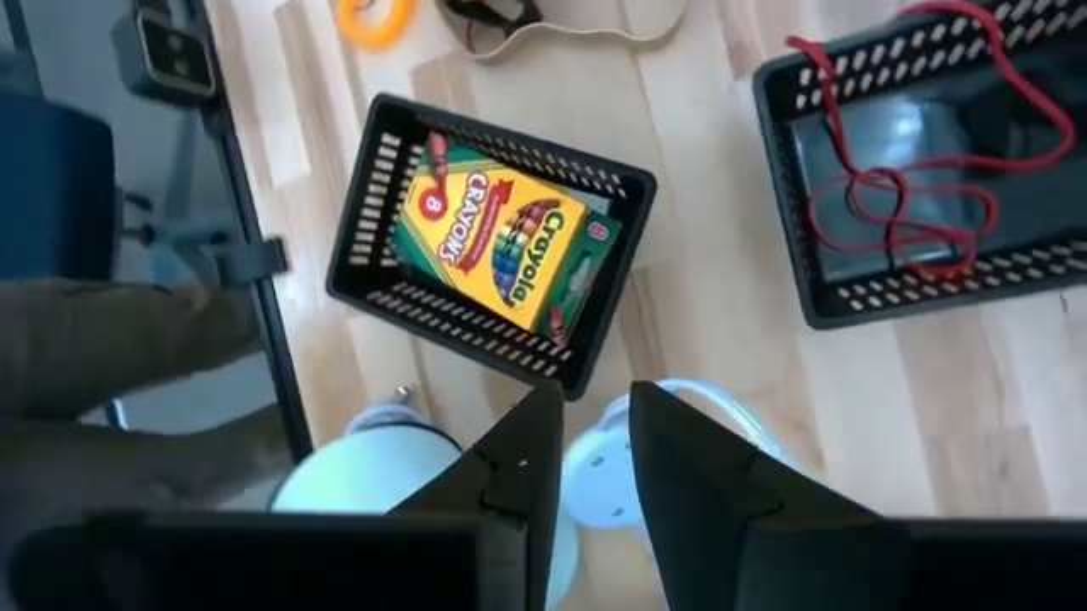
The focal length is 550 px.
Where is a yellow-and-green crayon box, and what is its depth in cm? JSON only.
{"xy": [496, 229], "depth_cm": 28.8}
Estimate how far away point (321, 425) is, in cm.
37.9
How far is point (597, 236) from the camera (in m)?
0.281
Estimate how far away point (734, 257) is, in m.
0.286
